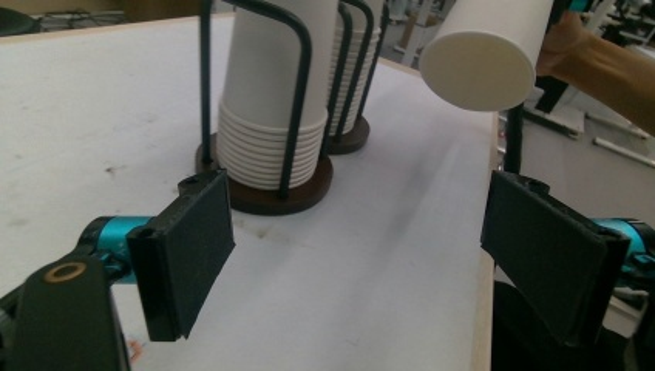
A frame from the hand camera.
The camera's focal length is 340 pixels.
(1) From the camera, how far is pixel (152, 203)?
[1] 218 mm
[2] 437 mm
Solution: [1] 218 mm
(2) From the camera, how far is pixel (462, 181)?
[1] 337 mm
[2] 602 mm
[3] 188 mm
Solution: [1] 337 mm
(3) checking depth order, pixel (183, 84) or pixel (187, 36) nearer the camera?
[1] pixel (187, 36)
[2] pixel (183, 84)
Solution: [2] pixel (183, 84)
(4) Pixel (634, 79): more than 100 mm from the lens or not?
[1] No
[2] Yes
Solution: [2] Yes
